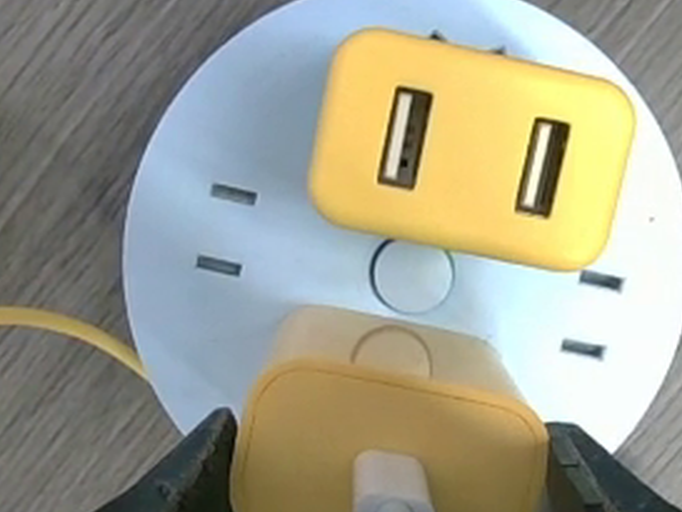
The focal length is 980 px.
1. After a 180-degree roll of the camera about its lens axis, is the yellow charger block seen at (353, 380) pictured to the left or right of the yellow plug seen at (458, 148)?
right
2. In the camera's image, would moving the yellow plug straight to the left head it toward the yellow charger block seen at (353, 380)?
yes
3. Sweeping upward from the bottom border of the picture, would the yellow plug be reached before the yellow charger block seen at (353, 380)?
no
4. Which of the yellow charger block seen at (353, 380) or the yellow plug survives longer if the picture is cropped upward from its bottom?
the yellow plug
